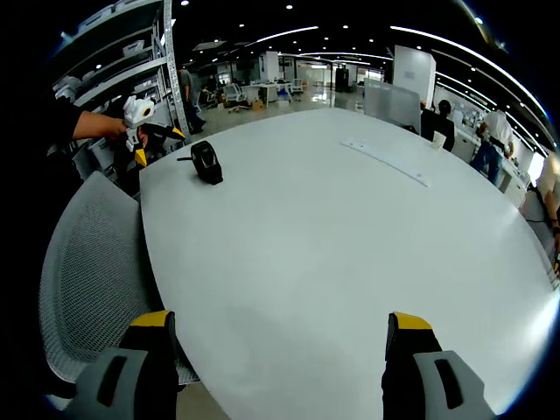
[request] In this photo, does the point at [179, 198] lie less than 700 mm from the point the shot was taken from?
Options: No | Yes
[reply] Yes
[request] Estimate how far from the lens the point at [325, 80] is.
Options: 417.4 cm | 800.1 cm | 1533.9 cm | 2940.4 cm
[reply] 417.4 cm
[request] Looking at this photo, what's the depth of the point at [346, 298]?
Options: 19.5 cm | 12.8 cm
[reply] 19.5 cm
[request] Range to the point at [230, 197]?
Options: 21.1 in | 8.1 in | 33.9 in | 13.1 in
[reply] 13.1 in
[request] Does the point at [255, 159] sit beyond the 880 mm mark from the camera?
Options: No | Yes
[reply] No
